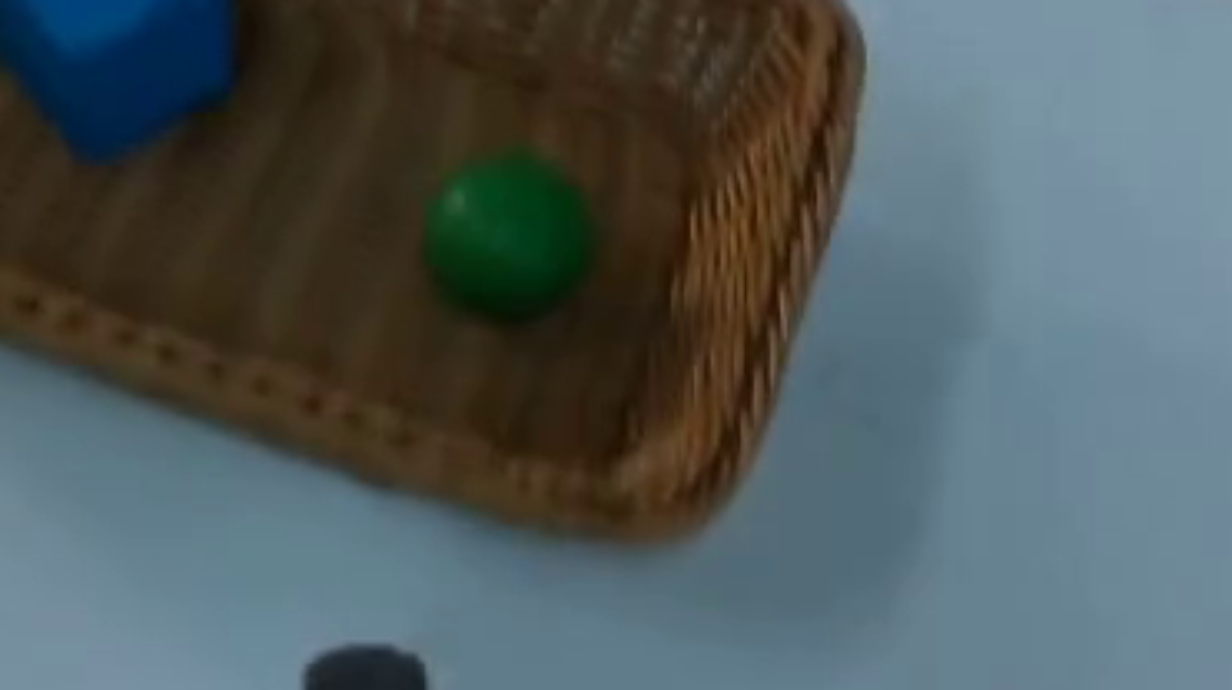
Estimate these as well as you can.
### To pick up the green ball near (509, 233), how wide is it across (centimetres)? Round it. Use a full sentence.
To fit around the green ball near (509, 233), the fingers should spread 4 centimetres.

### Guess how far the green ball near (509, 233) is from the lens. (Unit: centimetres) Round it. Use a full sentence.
In camera coordinates, the green ball near (509, 233) has a depth of 53 centimetres.

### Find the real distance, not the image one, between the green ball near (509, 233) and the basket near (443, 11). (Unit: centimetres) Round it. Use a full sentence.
The vector from the green ball near (509, 233) to the basket near (443, 11) has a length of 10 centimetres.

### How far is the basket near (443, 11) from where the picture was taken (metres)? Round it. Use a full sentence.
The distance between the lens and the basket near (443, 11) is 0.60 metres.

